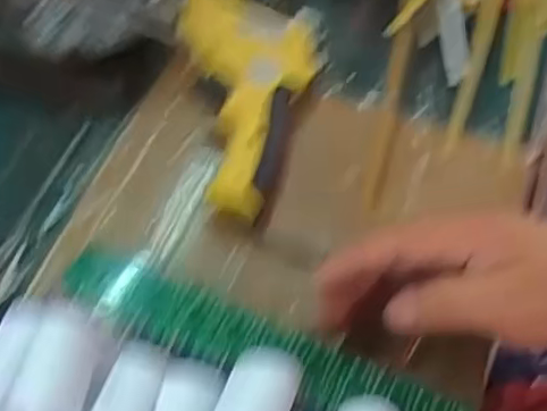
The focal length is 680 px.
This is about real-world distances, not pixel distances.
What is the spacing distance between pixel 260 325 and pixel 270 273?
0.074 metres

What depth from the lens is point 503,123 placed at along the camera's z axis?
478mm

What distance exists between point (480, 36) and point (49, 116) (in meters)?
0.318

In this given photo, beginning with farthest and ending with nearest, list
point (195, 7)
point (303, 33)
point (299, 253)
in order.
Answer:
point (303, 33)
point (195, 7)
point (299, 253)

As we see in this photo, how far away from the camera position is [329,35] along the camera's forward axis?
50.6 centimetres

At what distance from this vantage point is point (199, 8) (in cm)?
44.2

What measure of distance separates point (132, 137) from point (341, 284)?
0.201m

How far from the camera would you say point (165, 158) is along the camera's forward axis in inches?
17.37

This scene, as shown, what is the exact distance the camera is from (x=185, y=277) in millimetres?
406

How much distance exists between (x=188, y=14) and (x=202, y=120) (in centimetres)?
6.6

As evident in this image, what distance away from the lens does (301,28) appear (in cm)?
49.1

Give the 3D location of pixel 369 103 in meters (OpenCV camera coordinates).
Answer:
(0.068, -0.070, 0.487)

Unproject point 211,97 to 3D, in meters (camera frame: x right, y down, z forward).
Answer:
(-0.038, -0.066, 0.437)

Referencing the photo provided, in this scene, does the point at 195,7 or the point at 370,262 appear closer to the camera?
the point at 370,262

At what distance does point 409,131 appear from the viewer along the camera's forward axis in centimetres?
46.5

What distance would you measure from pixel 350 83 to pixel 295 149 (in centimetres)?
6.6

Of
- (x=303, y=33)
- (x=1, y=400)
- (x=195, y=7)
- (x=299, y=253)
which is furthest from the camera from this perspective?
(x=303, y=33)

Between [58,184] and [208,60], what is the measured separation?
126 millimetres

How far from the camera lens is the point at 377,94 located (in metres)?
0.492

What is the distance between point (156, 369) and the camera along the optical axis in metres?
0.278

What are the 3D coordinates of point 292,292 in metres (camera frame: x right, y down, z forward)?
(0.011, 0.052, 0.401)

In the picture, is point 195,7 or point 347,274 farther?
point 195,7

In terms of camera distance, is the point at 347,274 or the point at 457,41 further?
the point at 457,41
